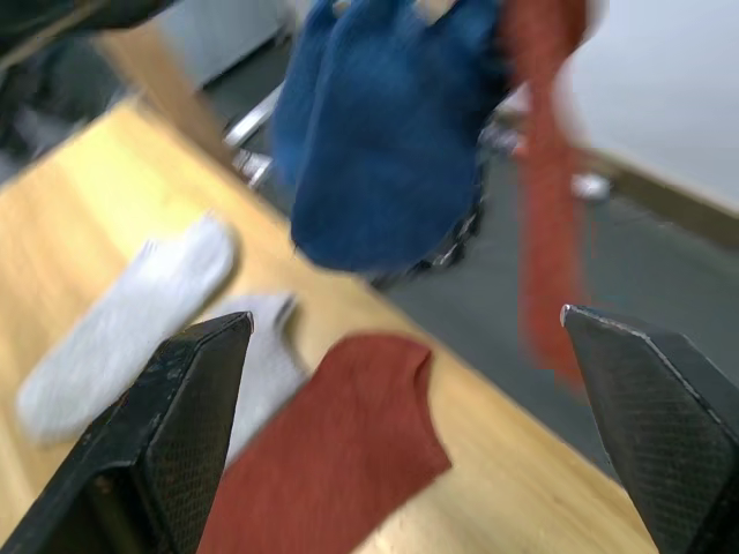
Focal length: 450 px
What's the range from the camera to point [86, 330] in centimetres? about 32.4 cm
please estimate depth for point [238, 305]
In centimetres, please. about 31.0 cm
Work out which of point [267, 232] and point [345, 365] is closer to the camera. point [345, 365]
